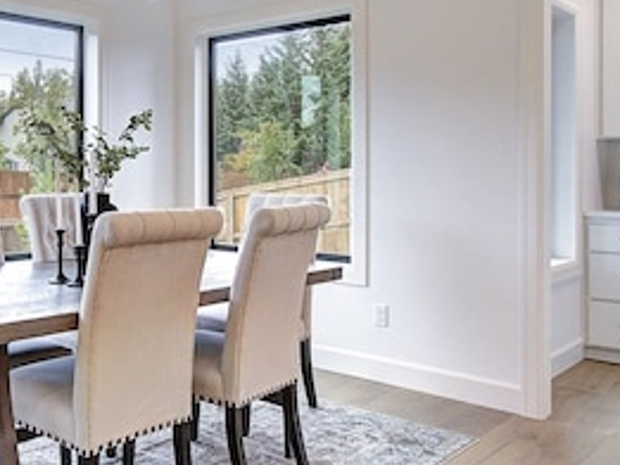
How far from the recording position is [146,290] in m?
2.07

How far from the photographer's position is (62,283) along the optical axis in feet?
8.37

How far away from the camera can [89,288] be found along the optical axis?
194 centimetres

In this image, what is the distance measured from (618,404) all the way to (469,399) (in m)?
0.75

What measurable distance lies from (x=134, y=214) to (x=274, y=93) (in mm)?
3041

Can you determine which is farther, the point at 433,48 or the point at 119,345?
the point at 433,48

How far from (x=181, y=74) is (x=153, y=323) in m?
3.22

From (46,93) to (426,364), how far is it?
273cm

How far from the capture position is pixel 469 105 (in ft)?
13.1

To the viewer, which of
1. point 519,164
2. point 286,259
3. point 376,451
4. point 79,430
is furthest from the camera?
point 519,164

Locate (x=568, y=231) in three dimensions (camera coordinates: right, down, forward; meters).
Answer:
(1.53, -0.02, 5.01)

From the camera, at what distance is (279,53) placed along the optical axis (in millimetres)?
4826

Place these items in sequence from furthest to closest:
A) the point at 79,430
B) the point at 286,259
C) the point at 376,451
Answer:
1. the point at 376,451
2. the point at 286,259
3. the point at 79,430

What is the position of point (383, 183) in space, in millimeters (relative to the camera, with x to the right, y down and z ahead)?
(377, -282, 4309)

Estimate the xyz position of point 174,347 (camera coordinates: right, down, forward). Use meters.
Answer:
(-0.43, 0.36, 2.27)

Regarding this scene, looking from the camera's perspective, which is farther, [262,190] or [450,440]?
[262,190]

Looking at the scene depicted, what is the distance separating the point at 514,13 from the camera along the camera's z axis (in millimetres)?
3845

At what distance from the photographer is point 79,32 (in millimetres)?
4473

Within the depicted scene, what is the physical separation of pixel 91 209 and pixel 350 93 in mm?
2136

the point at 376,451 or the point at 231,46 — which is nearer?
the point at 376,451

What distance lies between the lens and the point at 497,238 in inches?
156

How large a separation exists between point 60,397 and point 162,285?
0.46 meters

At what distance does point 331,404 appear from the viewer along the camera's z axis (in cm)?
385
